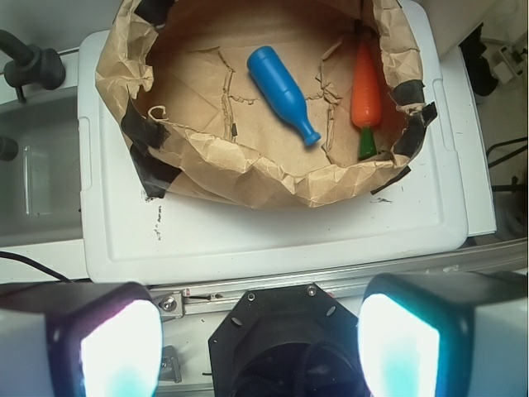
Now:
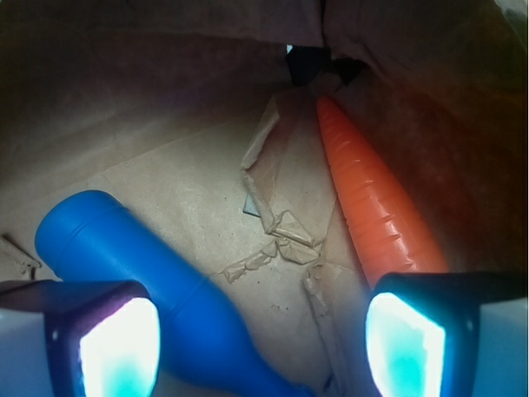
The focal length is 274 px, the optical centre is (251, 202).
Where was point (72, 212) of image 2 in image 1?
[263, 52]
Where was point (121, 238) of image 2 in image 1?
[276, 65]
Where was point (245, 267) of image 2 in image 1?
[309, 97]
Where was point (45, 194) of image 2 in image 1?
[242, 46]
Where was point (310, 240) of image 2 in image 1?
[336, 95]
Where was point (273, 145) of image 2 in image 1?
[336, 55]
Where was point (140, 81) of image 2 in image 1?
[293, 12]
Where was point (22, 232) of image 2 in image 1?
[229, 58]
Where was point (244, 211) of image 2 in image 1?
[315, 77]
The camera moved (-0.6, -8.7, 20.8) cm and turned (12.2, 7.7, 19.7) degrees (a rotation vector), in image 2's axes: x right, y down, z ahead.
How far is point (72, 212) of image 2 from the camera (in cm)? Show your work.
Match in image 1: (263, 52)
Lens distortion: too large to triangulate
Depth ≈ 9.2 cm
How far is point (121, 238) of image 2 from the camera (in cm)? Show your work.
Match in image 1: (276, 65)
Lens distortion: small
With the camera's turn undone = (276, 65) rotated by (-12.2, -7.7, -19.7) degrees = (204, 136)
Shift in y = 136 - 238 = -102 px
Pixels from centre = 136 - 202 = -66 px
Depth = (focal length · move down - pixels from centre · move ahead) / shift = (274 · (-8.7) - (-66) · 20.8) / (-102) = (-2383.8 - (-1372.8)) / (-102) = -1011 / (-102) = 9.9 cm
